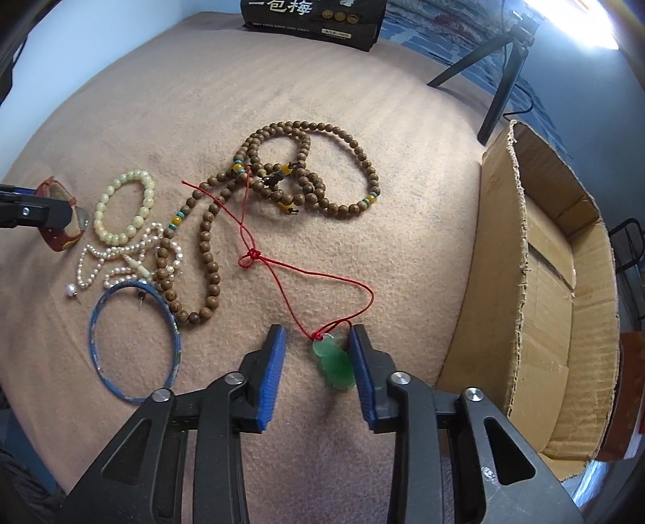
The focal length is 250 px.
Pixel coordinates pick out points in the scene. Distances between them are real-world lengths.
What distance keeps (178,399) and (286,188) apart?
5.10 inches

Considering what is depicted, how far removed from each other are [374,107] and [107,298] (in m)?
0.27

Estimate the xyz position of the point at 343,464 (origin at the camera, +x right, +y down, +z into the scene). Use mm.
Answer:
(14, 102, 99)

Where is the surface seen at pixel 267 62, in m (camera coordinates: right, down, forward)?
(-0.060, -0.246, 0.217)

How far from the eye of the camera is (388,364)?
87 mm

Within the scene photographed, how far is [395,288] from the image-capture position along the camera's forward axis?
13.5 cm

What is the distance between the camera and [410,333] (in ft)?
0.42

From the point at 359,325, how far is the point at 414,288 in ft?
0.15

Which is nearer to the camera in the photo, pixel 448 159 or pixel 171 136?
pixel 171 136

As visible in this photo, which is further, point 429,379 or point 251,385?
point 429,379

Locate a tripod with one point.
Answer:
[510,75]

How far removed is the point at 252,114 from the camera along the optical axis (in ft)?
0.57

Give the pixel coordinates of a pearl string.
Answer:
(117, 254)

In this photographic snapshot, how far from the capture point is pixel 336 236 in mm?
142

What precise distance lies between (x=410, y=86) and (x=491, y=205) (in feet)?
0.70

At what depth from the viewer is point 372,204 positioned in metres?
0.15

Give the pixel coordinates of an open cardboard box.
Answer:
[564,290]

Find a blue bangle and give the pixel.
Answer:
[134,343]

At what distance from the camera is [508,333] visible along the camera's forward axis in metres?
0.07

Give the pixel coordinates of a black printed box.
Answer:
(315, 15)

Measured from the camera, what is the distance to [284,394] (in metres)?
0.11

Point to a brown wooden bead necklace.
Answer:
[306, 177]

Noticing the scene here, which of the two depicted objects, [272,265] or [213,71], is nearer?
[272,265]
